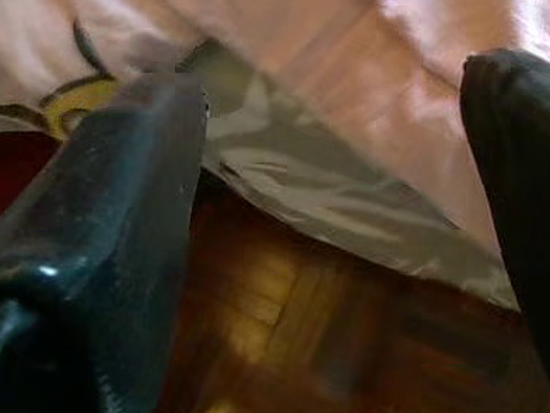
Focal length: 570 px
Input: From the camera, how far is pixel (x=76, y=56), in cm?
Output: approximately 25.3 cm
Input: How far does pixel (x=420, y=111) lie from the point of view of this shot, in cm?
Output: approximately 23.4 cm
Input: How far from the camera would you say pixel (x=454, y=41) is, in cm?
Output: approximately 22.0 cm
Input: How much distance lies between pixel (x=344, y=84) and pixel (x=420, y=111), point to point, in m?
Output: approximately 0.037 m
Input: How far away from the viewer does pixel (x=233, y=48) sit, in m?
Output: approximately 0.253 m
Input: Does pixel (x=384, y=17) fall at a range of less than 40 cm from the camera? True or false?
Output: true
